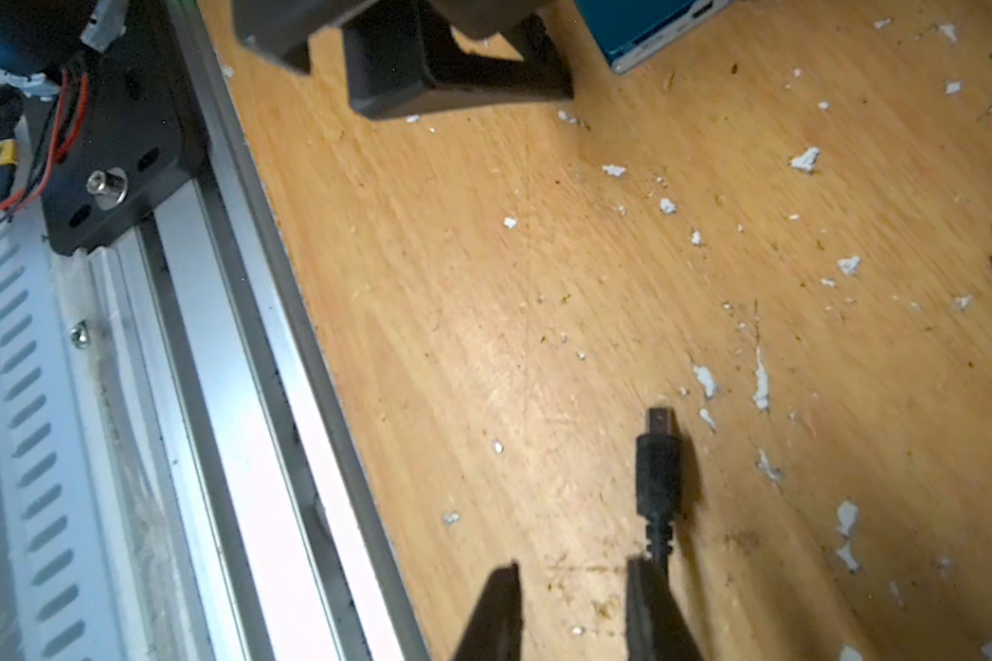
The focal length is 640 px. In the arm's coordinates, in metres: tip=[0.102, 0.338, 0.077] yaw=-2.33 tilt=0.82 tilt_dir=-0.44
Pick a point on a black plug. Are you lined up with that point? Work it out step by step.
Black plug: at (661, 444)
Going straight down, the gripper lands at: (559, 598)
Gap right in the picture ≈ 0.006 m
Gap up in the picture ≈ 0.022 m
Picture right, in the arm's axes = (cos(yaw), sin(yaw)) = (cos(-2.33), sin(-2.33)) = (-0.688, -0.725)
Picture up, in the arm's axes = (-sin(yaw), cos(yaw)) = (0.725, -0.688)
Move = gap right × picture right + gap up × picture up = 0.006 × (-0.688, -0.725) + 0.022 × (0.725, -0.688) = (0.012, -0.019) m
Target = tip + move = (0.102, 0.338) + (0.012, -0.019) = (0.114, 0.319) m
Length of the move = √(0.012² + (-0.019)²) = 0.022 m
Lined up (within 0.02 m)? 0.022 ≥ 0.02, so no
